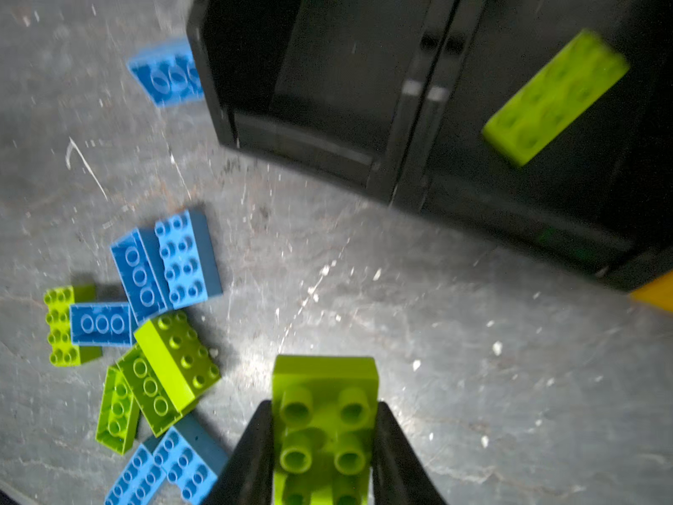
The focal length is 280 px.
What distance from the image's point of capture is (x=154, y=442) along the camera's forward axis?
0.223m

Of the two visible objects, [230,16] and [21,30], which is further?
[21,30]

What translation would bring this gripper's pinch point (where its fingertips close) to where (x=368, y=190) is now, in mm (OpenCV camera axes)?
(23, -83, 68)

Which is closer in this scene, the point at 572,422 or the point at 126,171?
the point at 572,422

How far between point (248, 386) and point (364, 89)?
221 millimetres

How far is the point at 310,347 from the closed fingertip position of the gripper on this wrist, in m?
0.115

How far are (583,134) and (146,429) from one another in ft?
1.242

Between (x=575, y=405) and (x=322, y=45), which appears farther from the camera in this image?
(x=322, y=45)

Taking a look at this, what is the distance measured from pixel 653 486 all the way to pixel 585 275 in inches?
4.98

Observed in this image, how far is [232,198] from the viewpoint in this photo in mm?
219

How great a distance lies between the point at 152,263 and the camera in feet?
0.682

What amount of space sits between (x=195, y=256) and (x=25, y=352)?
23.9 cm

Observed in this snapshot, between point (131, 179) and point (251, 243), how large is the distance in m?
0.128

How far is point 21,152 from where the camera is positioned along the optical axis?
0.267 meters

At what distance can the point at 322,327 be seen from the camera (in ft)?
0.673

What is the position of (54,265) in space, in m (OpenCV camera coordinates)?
(-0.273, 0.012, 0.260)

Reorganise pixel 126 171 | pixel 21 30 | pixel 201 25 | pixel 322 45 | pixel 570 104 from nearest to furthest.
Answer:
pixel 201 25, pixel 570 104, pixel 322 45, pixel 126 171, pixel 21 30

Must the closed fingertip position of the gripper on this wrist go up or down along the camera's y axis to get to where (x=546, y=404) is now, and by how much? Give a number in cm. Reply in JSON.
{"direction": "down", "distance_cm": 3.6}

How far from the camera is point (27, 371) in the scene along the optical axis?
0.269 m

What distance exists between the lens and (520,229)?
14.4cm

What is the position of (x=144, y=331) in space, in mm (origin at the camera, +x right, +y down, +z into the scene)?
(-141, 54, 200)

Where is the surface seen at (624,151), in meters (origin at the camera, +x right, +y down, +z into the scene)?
(0.160, -0.053, 0.165)

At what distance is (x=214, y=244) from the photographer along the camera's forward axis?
222 mm

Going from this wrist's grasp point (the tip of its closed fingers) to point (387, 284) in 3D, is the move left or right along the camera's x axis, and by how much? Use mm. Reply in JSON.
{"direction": "right", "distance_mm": 39}

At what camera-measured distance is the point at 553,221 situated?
136 mm

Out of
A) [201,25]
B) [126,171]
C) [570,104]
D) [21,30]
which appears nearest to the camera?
[201,25]

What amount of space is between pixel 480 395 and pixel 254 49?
0.249 meters
